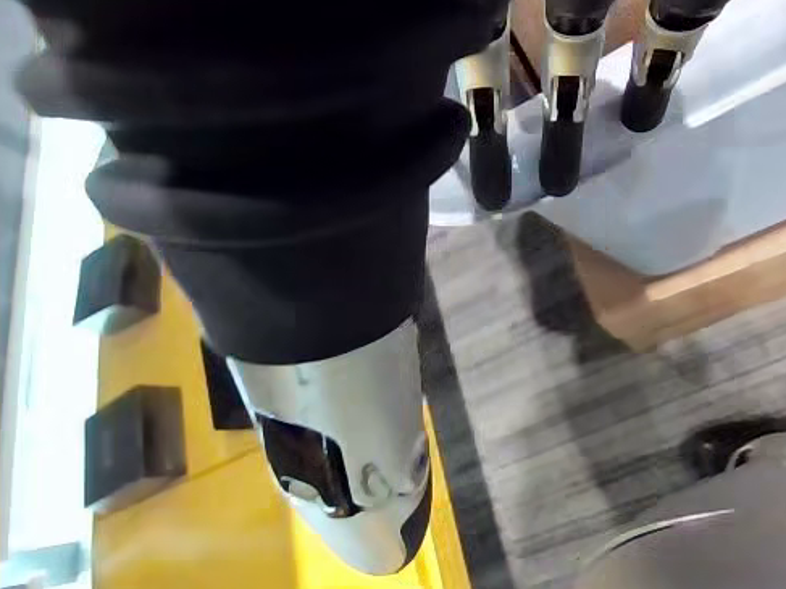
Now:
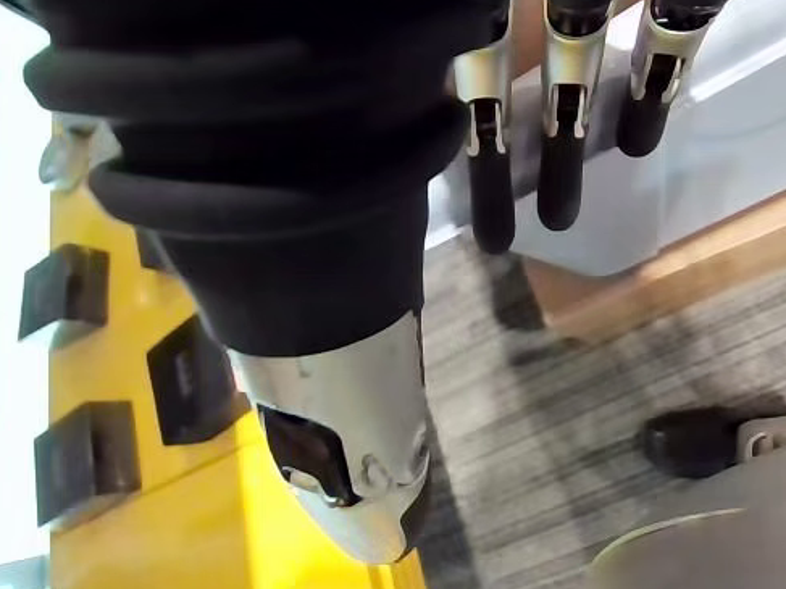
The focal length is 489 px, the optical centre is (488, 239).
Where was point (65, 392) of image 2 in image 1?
[116, 376]
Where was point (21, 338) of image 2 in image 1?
[76, 321]
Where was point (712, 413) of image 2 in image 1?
[761, 424]
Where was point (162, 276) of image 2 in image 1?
hidden
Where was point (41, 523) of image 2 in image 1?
[87, 503]
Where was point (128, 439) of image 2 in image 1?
[176, 424]
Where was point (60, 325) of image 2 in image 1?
[114, 310]
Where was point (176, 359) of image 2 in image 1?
hidden
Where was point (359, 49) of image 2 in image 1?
on the gripper
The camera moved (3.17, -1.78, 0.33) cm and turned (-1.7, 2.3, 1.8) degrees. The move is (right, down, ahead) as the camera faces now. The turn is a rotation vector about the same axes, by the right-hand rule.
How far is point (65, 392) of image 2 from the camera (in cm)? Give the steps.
Match in image 1: (116, 376)
Lens distortion: small
With the camera's turn undone = (116, 376) rotated by (1.7, -2.3, -1.8) degrees = (92, 377)
Parallax in x = 92 − 65 = 27 px
Pixels from centre = 92 − 488 = -396 px
Depth = (focal length × move right − pixels from centre × move ahead) ÷ parallax = (489 × 3.17 − (-396) × 0.33) ÷ 27 = (1550.13 − (-130.68)) ÷ 27 = 1680.81 ÷ 27 = 62.3 cm
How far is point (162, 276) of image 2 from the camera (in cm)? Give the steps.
Match in image 1: hidden, so can't triangulate
Depth by eye ≈ 61.2 cm
